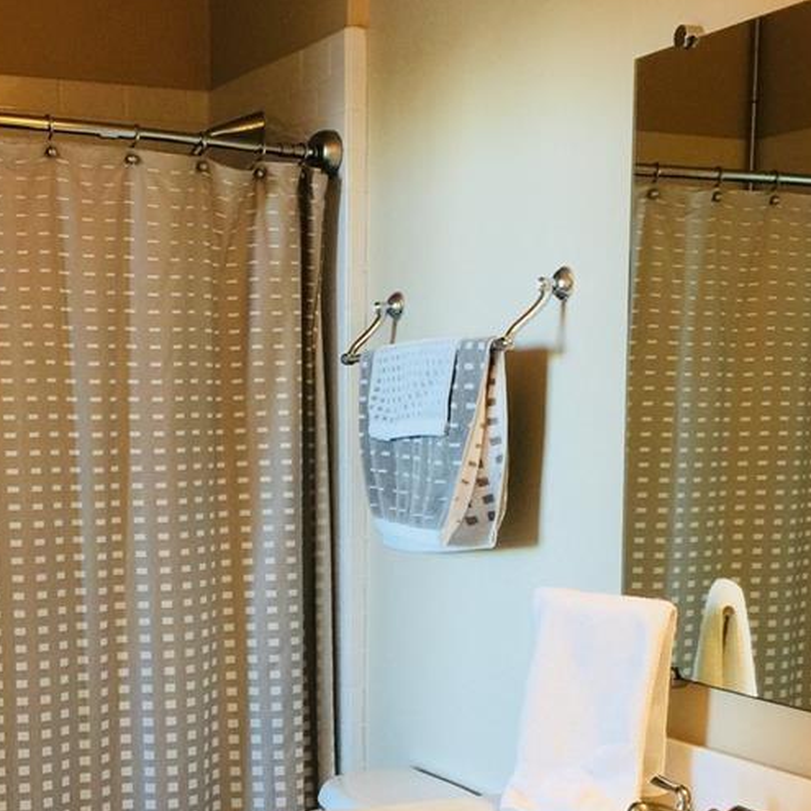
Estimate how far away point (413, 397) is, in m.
2.80
